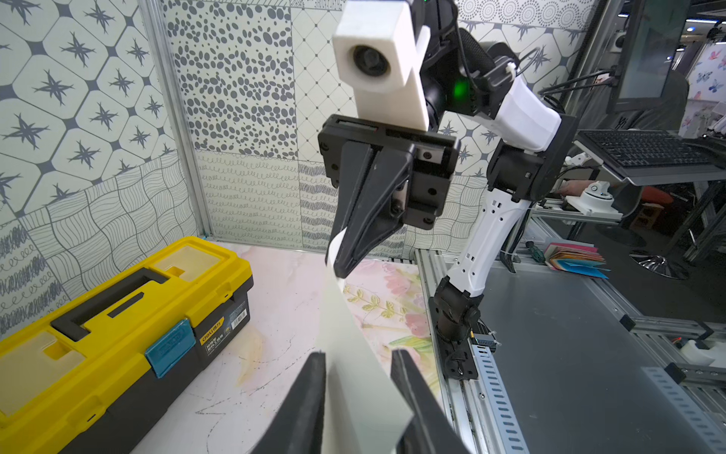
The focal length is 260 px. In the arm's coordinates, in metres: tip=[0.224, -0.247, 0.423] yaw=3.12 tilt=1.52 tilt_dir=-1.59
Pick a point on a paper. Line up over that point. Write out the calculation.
Paper: at (354, 431)
Where the gripper would land: (358, 365)
Offset right in the image ≈ -0.002 m
Offset up in the image ≈ -0.021 m
Image right, in the arm's axes = (cos(yaw), sin(yaw)) = (cos(3.12), sin(3.12)) = (-1.000, 0.022)
Image up, in the arm's axes = (-sin(yaw), cos(yaw)) = (-0.022, -1.000)
Move = offset right · image right + offset up · image up = -0.002 · (-1.000, 0.022) + (-0.021) · (-0.022, -1.000) = (0.002, 0.021) m
Goal = tip + move = (0.224, -0.247) + (0.002, 0.021) = (0.226, -0.226) m
Length of the move = √(0.002² + 0.021²) = 0.021 m
Lined up before moving (within 0.02 m)? 0.021 ≥ 0.02, so no
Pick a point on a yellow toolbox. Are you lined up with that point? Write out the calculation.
Yellow toolbox: at (96, 369)
Where the gripper would land: (358, 365)
Offset right in the image ≈ -0.319 m
Offset up in the image ≈ 0.128 m
Image right, in the arm's axes = (cos(yaw), sin(yaw)) = (cos(3.12), sin(3.12)) = (-1.000, 0.022)
Image up, in the arm's axes = (-sin(yaw), cos(yaw)) = (-0.022, -1.000)
Move = offset right · image right + offset up · image up = -0.319 · (-1.000, 0.022) + 0.128 · (-0.022, -1.000) = (0.316, -0.135) m
Goal = tip + move = (0.224, -0.247) + (0.316, -0.135) = (0.540, -0.382) m
Length of the move = √(0.316² + (-0.135)²) = 0.344 m
Lined up (within 0.02 m)? 0.344 ≥ 0.02, so no
